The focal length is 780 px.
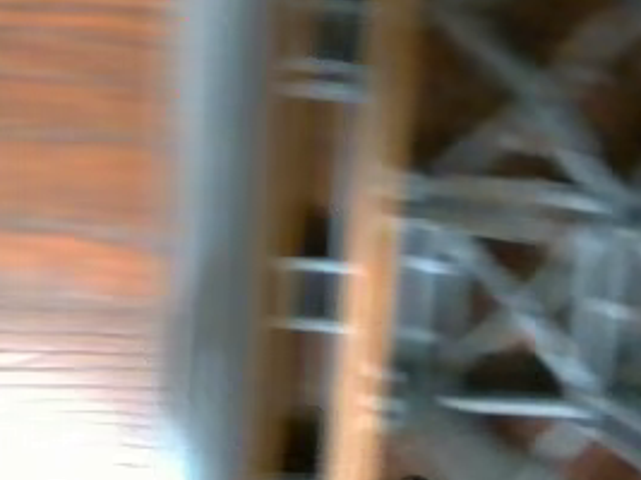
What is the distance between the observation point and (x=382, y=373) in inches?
8.30

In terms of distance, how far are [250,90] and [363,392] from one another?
87 mm

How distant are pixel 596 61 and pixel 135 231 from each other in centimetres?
13.2

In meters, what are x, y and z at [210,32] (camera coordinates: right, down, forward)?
(-0.030, -0.056, 0.211)

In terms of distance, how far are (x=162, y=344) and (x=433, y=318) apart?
2.97 inches

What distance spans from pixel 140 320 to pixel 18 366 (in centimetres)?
3.8

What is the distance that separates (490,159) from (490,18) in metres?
0.037

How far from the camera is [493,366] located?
217 mm

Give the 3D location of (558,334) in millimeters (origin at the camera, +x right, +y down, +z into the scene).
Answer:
(62, 25, 215)

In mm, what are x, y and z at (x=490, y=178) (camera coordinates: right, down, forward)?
(44, -16, 214)

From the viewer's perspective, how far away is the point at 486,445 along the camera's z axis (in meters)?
0.218

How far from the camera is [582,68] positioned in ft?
0.713

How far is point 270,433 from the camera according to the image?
21.4 centimetres

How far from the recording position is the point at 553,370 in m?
0.217

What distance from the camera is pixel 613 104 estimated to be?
21.9 cm

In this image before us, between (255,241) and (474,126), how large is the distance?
0.066 metres

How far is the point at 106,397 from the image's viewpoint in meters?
0.218

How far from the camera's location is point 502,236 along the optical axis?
211 millimetres
